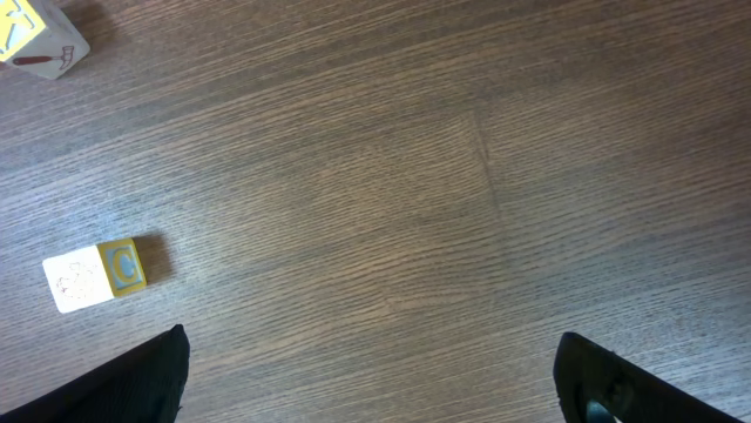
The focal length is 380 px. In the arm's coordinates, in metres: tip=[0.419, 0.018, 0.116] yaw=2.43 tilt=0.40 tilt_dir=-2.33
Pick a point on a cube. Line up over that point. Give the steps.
Cube: pixel (95, 274)
Where the gripper would land: (368, 264)
Offset right in the image ≈ -0.140 m
Offset up in the image ≈ -0.001 m
Image right, in the arm's axes = (cos(yaw), sin(yaw)) = (cos(2.43), sin(2.43)) = (-0.757, 0.653)
Image up, in the arm's axes = (-sin(yaw), cos(yaw)) = (-0.653, -0.757)
Move = offset right × image right + offset up × image up = -0.140 × (-0.757, 0.653) + (-0.001) × (-0.653, -0.757) = (0.107, -0.091) m
New position = tip + move = (0.419, 0.018) + (0.107, -0.091) = (0.526, -0.073) m
Distance to move = √(0.107² + (-0.091)²) = 0.140 m
Lined up to begin with (within 0.02 m)? 0.140 ≥ 0.02, so no
